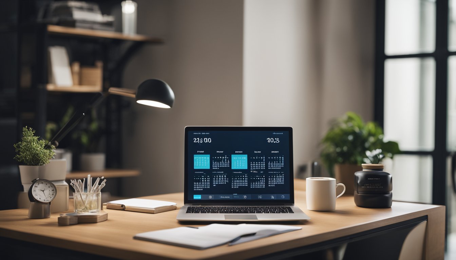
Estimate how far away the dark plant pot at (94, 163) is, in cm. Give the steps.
Opposite edges: (80, 162), (105, 162)
Real span ≈ 18.6 cm
Span in the image = 105 − 80 = 25 px
Focal length ≈ 500 px
Distance = focal length × real span / span in the image = 500 × 18.6 / 25 = 372.0 cm
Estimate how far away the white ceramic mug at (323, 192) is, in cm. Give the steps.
Opposite edges: (305, 190), (345, 190)
Real span ≈ 14.9 cm
Span in the image = 345 − 305 = 40 px
Distance = focal length × real span / span in the image = 500 × 14.9 / 40 = 186.2 cm
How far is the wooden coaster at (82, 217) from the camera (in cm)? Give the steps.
Opposite edges: (57, 220), (108, 215)
Real span ≈ 16.2 cm
Span in the image = √((108 − 57)² + (220 − 215)²) = 51 px
Distance = focal length × real span / span in the image = 500 × 16.2 / 51 = 158.8 cm
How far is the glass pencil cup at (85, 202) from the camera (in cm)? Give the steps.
Opposite edges: (73, 202), (101, 202)
Real span ≈ 9.4 cm
Span in the image = 101 − 73 = 28 px
Distance = focal length × real span / span in the image = 500 × 9.4 / 28 = 167.9 cm
